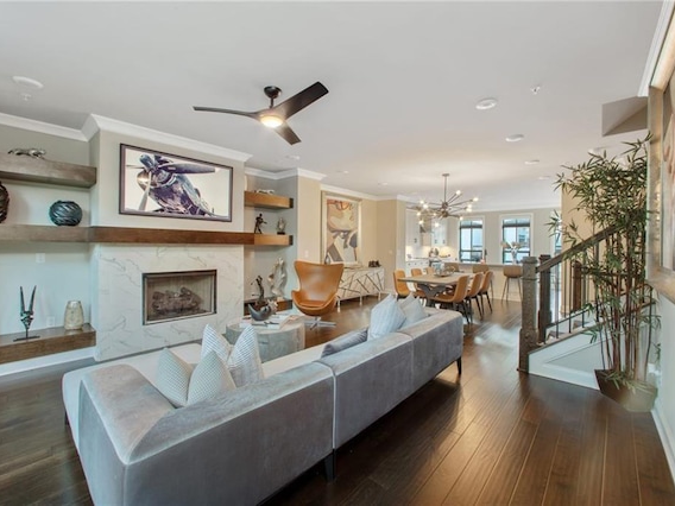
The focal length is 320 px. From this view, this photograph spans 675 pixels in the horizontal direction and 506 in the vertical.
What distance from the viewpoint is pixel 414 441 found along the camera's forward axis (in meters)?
2.13

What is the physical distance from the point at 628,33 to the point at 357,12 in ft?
5.84

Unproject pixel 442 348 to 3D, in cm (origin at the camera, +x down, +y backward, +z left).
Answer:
(85, -286, -93)

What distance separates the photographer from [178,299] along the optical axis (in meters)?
4.36

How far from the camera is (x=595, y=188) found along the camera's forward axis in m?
2.64

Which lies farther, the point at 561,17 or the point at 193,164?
the point at 193,164

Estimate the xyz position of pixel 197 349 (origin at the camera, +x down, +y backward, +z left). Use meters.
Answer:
(0.86, -2.80, 1.25)

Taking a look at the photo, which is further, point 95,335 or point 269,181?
point 269,181

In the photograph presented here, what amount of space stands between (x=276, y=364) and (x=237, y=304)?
263 cm

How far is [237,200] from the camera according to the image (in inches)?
190

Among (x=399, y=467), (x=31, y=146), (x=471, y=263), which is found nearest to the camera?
(x=399, y=467)

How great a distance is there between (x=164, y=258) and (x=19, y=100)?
207 cm

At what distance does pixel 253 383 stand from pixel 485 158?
4846 millimetres

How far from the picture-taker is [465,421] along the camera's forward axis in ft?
7.86

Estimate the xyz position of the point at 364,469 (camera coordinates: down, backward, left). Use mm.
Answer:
(1263, -1856, -151)

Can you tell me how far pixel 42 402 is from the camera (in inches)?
104

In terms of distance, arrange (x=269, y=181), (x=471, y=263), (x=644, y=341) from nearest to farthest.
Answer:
(x=644, y=341) → (x=269, y=181) → (x=471, y=263)

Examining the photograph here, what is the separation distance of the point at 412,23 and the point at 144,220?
11.8 ft

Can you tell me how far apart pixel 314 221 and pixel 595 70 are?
14.7ft

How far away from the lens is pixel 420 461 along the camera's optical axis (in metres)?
1.93

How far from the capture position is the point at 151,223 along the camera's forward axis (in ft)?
13.0

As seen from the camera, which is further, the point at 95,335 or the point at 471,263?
the point at 471,263

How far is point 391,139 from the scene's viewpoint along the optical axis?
4.13 metres
